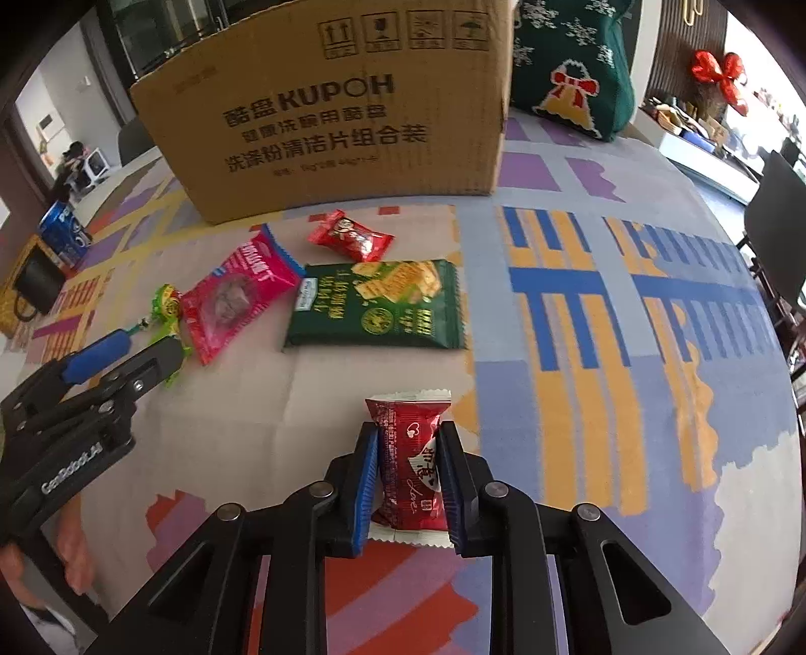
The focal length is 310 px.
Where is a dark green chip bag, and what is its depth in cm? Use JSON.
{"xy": [379, 303], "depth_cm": 14.7}
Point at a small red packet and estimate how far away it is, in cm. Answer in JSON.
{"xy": [340, 233], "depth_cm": 16.3}
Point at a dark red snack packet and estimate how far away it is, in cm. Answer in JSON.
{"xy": [407, 419], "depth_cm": 11.0}
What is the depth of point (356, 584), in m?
0.101
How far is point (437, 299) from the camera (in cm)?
15.0
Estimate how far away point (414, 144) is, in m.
0.156
